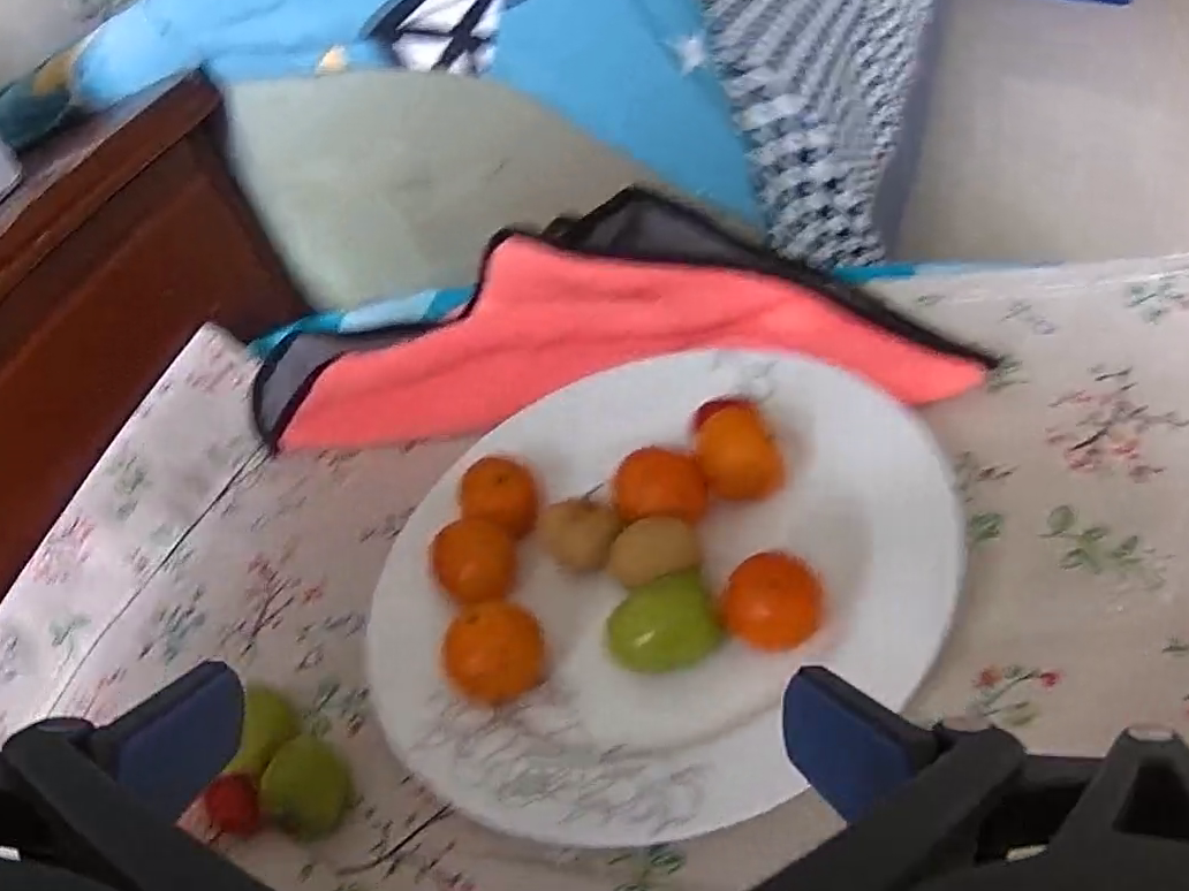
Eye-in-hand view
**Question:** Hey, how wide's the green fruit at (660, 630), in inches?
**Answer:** It measures about 1.3 in.

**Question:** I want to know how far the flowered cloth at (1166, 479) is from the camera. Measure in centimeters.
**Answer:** The flowered cloth at (1166, 479) sits about 23.1 cm away.

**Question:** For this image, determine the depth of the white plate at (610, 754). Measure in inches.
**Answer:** The white plate at (610, 754) sits about 9.6 in away.

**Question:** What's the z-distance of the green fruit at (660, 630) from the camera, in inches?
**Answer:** Close to 9.7 in.

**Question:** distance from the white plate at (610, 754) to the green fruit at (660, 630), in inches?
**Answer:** They're about 1.6 in apart.

